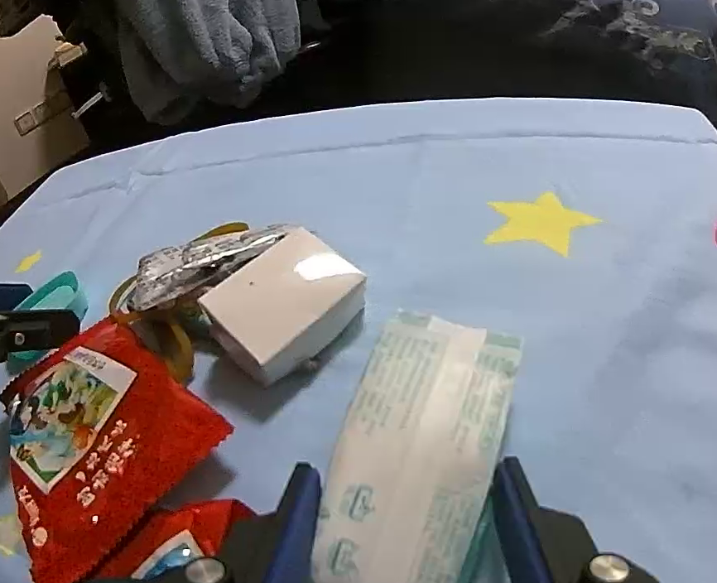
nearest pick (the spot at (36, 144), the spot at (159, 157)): The spot at (159, 157)
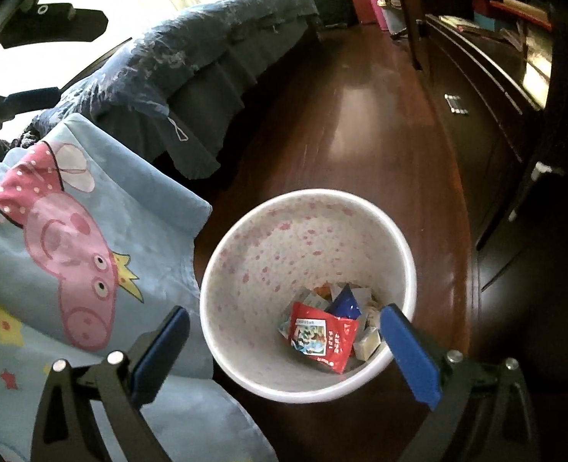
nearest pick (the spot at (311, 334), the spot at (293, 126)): The spot at (311, 334)
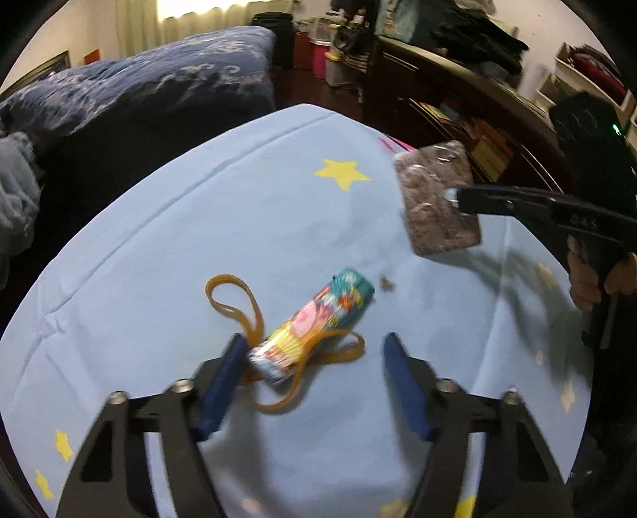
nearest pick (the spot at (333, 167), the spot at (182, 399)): The spot at (182, 399)
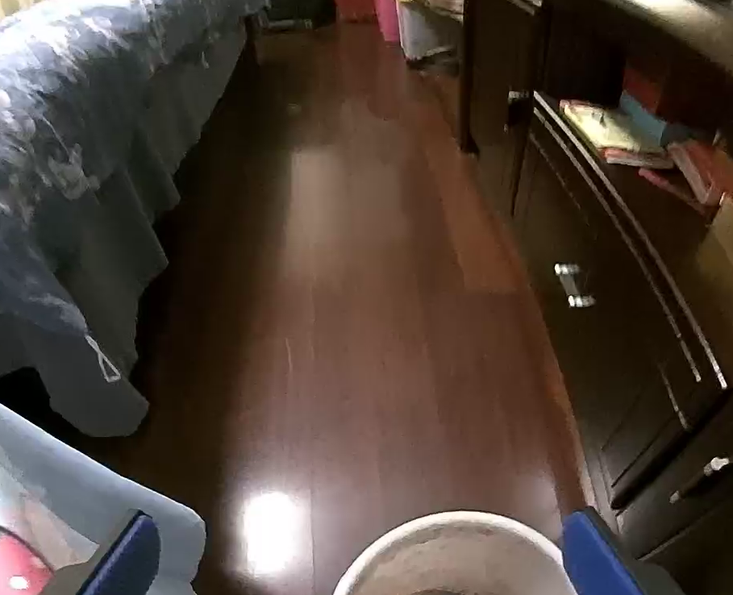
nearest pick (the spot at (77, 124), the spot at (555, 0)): The spot at (77, 124)
